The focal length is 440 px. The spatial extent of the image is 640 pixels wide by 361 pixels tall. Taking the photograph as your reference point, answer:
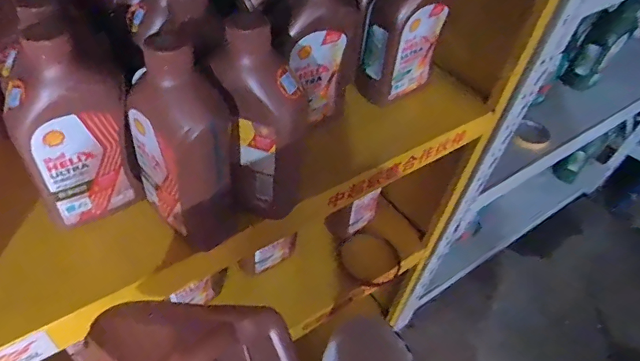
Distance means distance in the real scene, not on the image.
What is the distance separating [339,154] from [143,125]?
33.8 centimetres

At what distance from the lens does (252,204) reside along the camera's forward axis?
49.2 centimetres

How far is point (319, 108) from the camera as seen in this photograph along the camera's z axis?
607 millimetres

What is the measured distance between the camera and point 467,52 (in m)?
0.670

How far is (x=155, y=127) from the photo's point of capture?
37.9cm

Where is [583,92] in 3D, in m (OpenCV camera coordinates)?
(0.725, -0.248, 1.357)

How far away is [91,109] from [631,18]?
4.372ft

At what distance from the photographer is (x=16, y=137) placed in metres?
0.365

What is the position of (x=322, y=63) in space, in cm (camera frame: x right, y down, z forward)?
(0.1, -14.7, 55.9)

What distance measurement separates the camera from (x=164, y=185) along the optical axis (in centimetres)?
42.8

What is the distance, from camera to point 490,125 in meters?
0.691

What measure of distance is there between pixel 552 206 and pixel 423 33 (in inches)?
58.36

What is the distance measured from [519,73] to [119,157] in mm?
562

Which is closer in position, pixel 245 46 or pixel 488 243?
pixel 245 46

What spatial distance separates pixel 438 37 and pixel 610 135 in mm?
1191

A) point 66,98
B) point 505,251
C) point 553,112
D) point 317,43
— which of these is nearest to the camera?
point 66,98

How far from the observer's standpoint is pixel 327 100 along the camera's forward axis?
604mm

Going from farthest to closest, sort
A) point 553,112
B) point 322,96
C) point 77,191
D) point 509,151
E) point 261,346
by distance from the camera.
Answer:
point 553,112 > point 509,151 > point 322,96 > point 77,191 > point 261,346

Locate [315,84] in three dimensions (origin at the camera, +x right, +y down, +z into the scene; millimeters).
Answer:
(-8, -124, 574)

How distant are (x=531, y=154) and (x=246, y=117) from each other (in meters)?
0.865

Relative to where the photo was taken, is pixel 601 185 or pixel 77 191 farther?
pixel 601 185

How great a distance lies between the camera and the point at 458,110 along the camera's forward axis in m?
0.755

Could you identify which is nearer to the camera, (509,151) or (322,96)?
(322,96)
